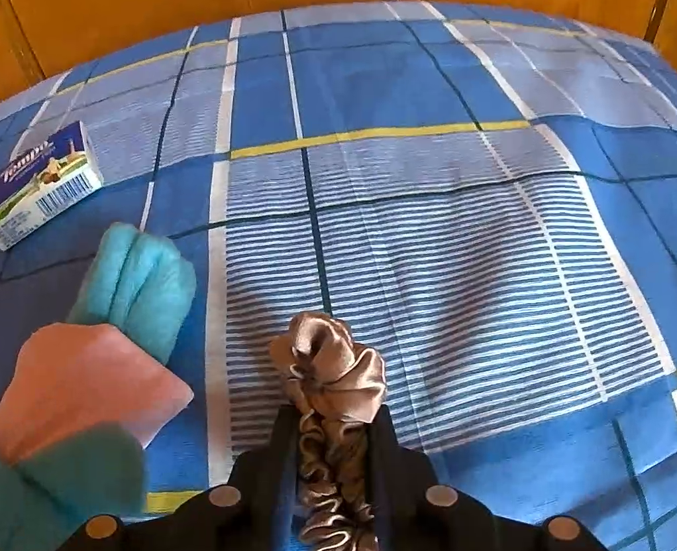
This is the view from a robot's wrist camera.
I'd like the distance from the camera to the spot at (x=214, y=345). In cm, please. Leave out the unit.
14
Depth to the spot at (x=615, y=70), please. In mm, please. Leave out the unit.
263
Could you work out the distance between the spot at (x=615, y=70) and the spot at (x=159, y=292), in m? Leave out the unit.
0.38
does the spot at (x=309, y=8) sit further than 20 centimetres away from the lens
yes
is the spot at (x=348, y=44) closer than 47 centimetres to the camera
yes
